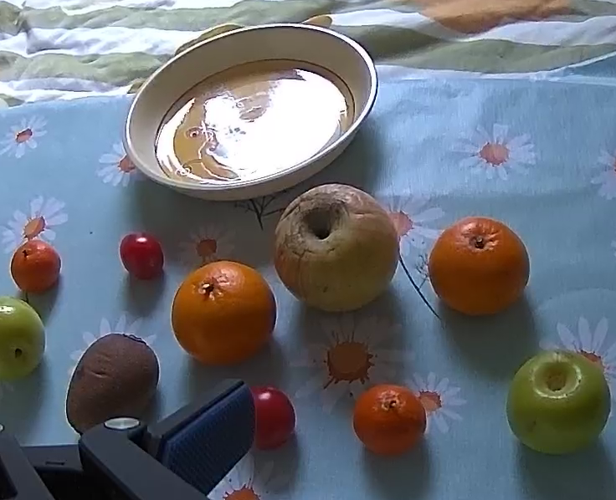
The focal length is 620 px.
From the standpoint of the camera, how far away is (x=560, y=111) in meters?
0.450

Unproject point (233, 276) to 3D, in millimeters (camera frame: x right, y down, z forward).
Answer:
(-42, 14, 346)

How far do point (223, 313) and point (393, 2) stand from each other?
2.375 ft

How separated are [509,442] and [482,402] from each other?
0.090 ft

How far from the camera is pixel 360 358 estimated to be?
352mm

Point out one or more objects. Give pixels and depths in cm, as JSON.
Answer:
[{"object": "big yellowish apple", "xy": [335, 246], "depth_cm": 33.1}, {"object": "light blue daisy-print cloth", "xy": [575, 191], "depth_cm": 39.9}, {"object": "green apple", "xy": [7, 336], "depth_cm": 35.4}, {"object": "brown kiwi", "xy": [113, 381], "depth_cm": 33.2}, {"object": "small tangerine", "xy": [389, 418], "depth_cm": 29.8}, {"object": "cream bowl", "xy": [357, 92], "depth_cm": 47.5}]

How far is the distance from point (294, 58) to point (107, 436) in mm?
473

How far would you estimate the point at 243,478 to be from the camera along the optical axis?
12.58 inches

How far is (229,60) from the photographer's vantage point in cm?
53.2

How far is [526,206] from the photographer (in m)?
0.398

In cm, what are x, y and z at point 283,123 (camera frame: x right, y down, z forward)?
(-2.1, -9.8, 48.0)

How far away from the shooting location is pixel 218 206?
445 mm

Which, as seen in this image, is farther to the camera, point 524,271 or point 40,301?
point 40,301

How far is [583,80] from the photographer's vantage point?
1.570 feet

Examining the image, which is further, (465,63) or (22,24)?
(22,24)

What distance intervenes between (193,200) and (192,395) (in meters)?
0.155

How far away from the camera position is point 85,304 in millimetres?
412

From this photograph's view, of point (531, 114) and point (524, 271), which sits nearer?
point (524, 271)
